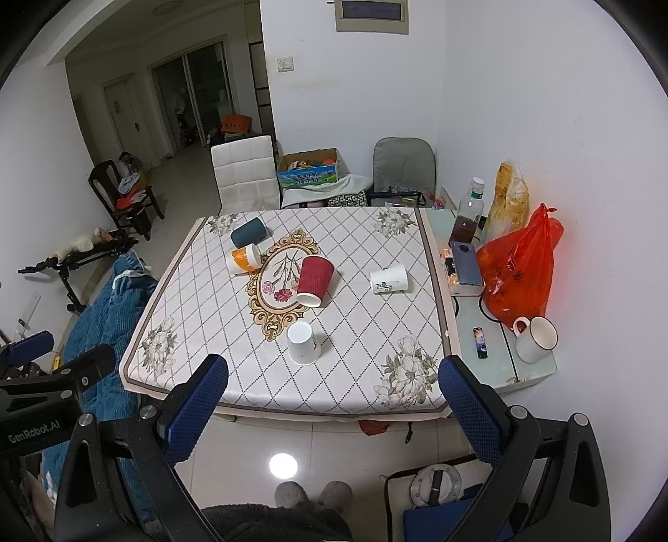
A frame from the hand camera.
Given the bottle @ (x=468, y=217) and the table @ (x=234, y=375), the farther one from the lens is the bottle.
From where the picture was taken, the red cup @ (x=314, y=280) is about 0.630 meters away.
The dark teal cup @ (x=249, y=232) sits 0.794 meters from the camera.
The estimated distance from the bottle @ (x=468, y=217) to the orange-and-white cup @ (x=244, y=259) is 0.673 meters.
Comparing the orange-and-white cup @ (x=244, y=259) and the side shelf @ (x=497, y=363), the more distant object is the orange-and-white cup.
The white printed cup @ (x=389, y=278) lies at roughly 0.635 meters from the camera.
